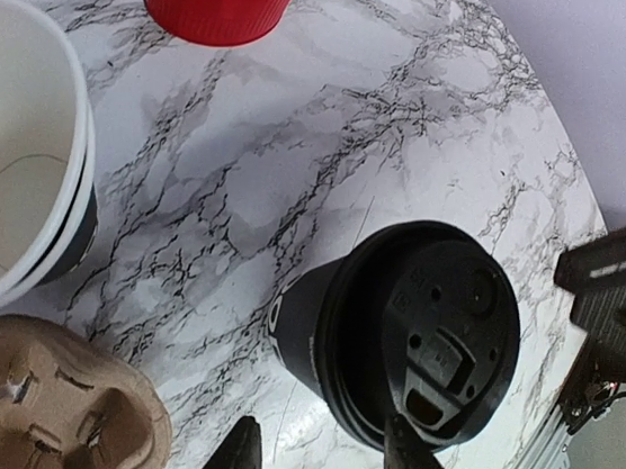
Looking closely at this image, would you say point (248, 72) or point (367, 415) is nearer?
point (367, 415)

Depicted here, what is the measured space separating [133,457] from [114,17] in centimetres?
25.5

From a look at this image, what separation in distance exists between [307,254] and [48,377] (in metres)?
0.167

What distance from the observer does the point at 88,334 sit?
0.568 ft

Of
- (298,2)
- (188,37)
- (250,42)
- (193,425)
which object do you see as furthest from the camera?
(298,2)

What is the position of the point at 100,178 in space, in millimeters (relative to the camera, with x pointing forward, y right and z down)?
(187, -118, -31)

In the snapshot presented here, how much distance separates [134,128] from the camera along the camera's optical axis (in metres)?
0.198

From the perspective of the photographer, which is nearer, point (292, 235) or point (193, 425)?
point (193, 425)

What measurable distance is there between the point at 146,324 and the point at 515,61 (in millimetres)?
460

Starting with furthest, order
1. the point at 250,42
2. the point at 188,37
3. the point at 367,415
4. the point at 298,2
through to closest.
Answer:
the point at 298,2 → the point at 250,42 → the point at 188,37 → the point at 367,415

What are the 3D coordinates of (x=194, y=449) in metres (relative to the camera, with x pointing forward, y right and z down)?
(0.186, -0.068, 0.122)

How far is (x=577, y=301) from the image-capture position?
10.4 centimetres

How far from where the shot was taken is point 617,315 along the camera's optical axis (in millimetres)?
98

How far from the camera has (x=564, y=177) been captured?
0.384m

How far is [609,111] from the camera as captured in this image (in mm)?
380

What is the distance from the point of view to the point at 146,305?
0.620 ft

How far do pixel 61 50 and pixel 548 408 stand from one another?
1.513ft

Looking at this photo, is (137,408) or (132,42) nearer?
(137,408)

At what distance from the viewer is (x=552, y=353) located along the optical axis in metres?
0.330

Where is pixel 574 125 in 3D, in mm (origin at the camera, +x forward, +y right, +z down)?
(429, 365, -153)

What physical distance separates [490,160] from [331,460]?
0.933 feet

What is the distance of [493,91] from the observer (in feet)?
1.131

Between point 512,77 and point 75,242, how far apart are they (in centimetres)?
44.2
